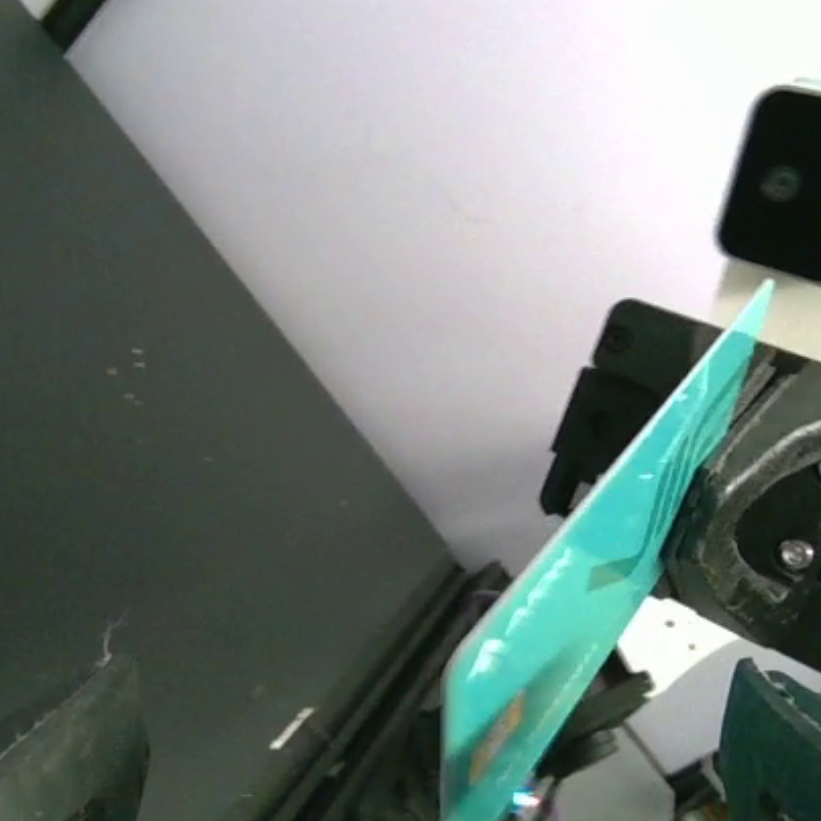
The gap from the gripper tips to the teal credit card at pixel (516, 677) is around 0.018 m.
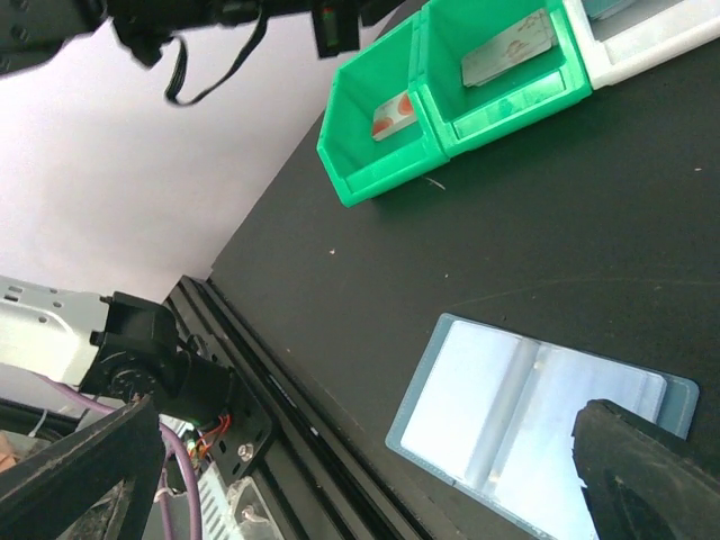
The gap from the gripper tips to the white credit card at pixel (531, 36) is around 0.450 m.
